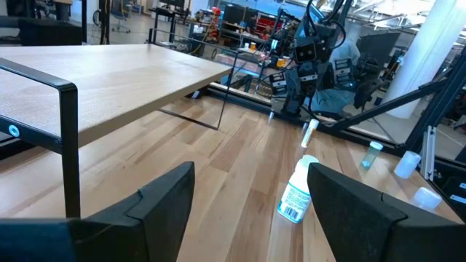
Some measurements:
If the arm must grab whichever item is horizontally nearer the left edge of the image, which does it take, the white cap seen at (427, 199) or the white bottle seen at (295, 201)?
the white bottle
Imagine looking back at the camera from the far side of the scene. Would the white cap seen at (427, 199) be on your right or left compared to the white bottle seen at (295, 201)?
left
